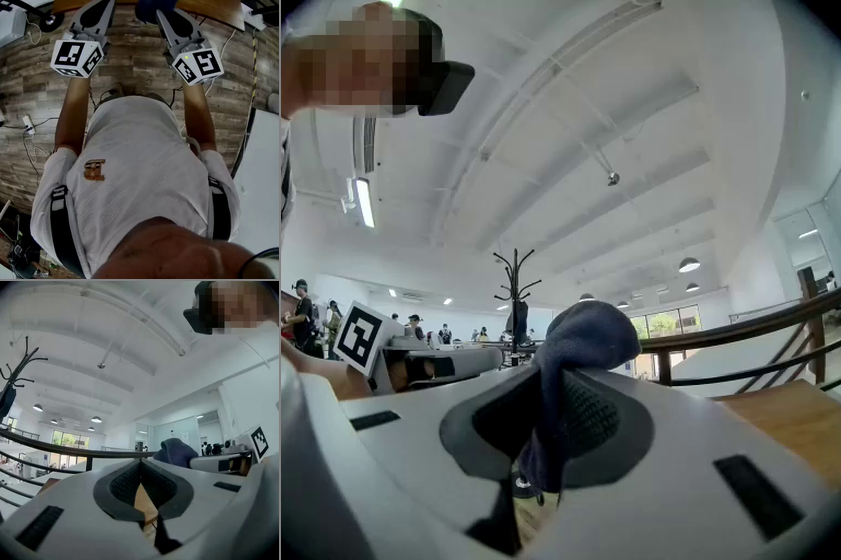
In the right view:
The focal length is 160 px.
- What depth would a depth sensor at the camera report for the blue cloth at (575,335)?
- approximately 0.11 m
- What depth would a depth sensor at the camera report for the coat stand at (516,286)?
- approximately 1.51 m
- What depth would a depth sensor at the camera report for the spot at pixel (603,423)?
- approximately 0.06 m
- What depth would a depth sensor at the camera report for the spot at pixel (641,163)?
- approximately 3.19 m
- What depth would a depth sensor at the camera report for the spot at pixel (433,171)?
- approximately 2.46 m
- What depth would a depth sensor at the camera report for the spot at pixel (548,403)?
- approximately 0.10 m
- Measure how far the coat stand at (516,286) and the blue cloth at (575,335) are from each other.
- approximately 1.47 m
- Report the point-to-point distance between the spot at pixel (603,423) and the spot at pixel (697,251).
- approximately 7.84 m
